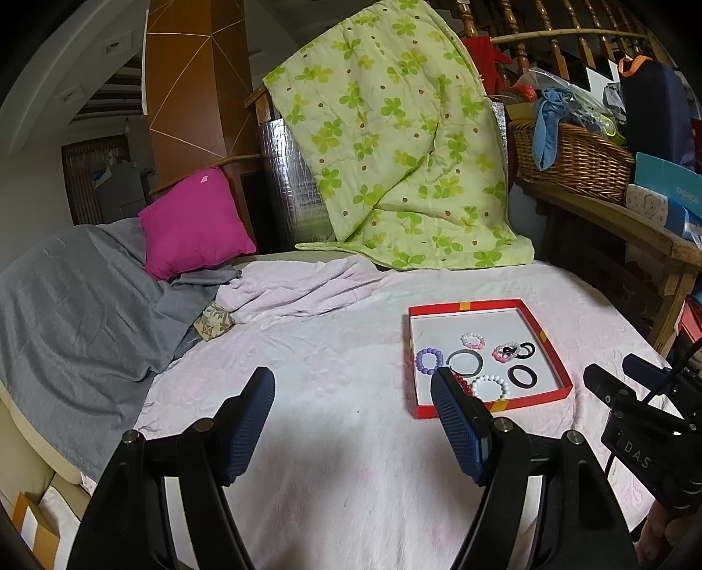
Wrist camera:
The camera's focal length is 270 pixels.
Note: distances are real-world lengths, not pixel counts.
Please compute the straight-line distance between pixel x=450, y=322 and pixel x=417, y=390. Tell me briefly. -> 19.6 cm
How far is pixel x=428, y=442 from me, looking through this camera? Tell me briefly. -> Looks like 32.8 cm.
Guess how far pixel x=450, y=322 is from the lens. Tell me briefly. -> 53.9 cm from the camera.
